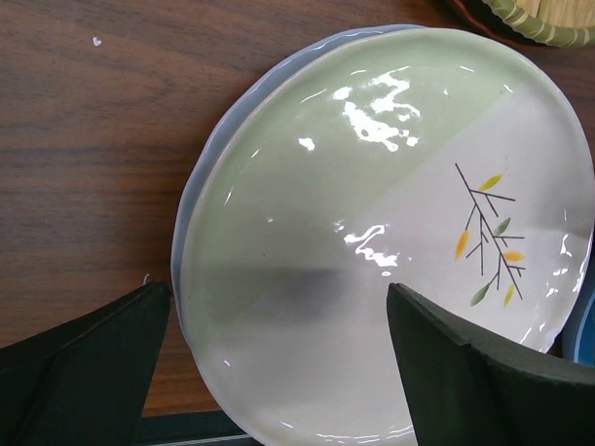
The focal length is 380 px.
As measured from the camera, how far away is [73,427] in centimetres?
8.3

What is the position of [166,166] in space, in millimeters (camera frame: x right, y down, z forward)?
(-63, -27, 182)

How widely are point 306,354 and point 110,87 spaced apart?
149 mm

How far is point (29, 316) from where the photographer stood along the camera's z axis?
0.591 ft

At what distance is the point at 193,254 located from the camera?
0.473 feet

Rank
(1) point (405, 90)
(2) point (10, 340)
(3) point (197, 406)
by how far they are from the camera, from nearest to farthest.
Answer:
(1) point (405, 90) → (2) point (10, 340) → (3) point (197, 406)

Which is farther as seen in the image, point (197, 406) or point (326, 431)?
point (197, 406)

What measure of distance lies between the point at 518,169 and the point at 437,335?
0.125 m

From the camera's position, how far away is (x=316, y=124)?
149 millimetres

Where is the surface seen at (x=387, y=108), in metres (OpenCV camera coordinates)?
(0.037, -0.047, 0.155)

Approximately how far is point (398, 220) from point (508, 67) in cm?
8.0

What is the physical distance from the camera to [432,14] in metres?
0.202

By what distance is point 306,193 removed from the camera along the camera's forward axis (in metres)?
0.155

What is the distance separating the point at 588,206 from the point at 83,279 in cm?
25.8

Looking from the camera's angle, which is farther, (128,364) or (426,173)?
(426,173)

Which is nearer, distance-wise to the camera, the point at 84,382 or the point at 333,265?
the point at 84,382

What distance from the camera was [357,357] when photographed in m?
0.184

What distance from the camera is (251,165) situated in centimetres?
14.5

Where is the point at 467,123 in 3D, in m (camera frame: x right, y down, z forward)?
(0.076, -0.044, 0.168)

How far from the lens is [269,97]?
0.447 ft

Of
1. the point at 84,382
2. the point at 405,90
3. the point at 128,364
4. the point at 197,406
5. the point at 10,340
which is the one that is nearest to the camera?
the point at 84,382

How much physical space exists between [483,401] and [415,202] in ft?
0.358

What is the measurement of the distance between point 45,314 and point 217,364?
9.3 centimetres
